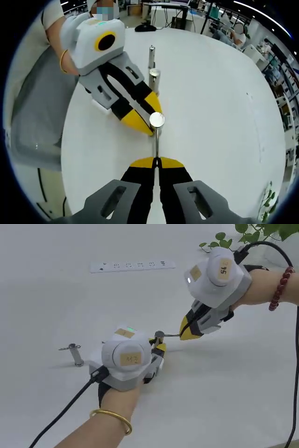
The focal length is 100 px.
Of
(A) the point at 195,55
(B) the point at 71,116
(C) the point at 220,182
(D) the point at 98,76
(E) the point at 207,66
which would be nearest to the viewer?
(D) the point at 98,76

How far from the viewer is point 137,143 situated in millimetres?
169

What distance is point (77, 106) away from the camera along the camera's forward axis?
0.625 feet

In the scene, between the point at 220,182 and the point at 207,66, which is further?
the point at 207,66

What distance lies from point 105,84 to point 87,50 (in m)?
0.05

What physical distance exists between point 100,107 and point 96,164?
118 millimetres

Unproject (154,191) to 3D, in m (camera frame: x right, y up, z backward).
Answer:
(0.001, -0.135, -0.135)

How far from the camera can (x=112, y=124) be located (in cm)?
18.0

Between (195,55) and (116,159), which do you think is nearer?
(116,159)

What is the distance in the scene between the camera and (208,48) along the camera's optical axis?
341mm

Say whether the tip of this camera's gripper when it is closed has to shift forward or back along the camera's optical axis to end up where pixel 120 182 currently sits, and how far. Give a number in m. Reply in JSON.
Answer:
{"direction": "back", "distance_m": 0.072}

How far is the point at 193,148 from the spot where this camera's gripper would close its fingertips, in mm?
83

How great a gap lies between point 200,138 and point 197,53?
31.8 centimetres

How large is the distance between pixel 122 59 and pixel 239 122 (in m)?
0.30

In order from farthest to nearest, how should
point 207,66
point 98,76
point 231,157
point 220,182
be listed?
point 207,66 → point 231,157 → point 220,182 → point 98,76

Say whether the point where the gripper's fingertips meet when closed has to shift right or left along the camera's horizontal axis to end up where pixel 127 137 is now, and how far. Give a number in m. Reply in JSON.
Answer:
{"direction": "left", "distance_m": 0.052}

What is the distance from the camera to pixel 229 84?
24.9 centimetres

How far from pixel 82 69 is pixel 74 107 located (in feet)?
0.52

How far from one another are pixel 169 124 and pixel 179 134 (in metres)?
0.03

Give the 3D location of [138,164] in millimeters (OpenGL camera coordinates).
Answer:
(-15, -48, -84)

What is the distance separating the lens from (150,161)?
0.09 meters

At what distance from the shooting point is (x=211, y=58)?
0.992 ft

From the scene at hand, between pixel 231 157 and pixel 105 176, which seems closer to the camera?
pixel 105 176

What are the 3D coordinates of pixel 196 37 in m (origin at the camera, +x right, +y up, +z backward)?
(0.233, 0.422, -0.387)

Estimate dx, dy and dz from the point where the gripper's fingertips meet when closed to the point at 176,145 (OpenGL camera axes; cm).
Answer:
(3.6, 0.5, -4.5)

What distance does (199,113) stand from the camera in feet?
0.65

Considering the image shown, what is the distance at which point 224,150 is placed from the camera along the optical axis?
0.17 m
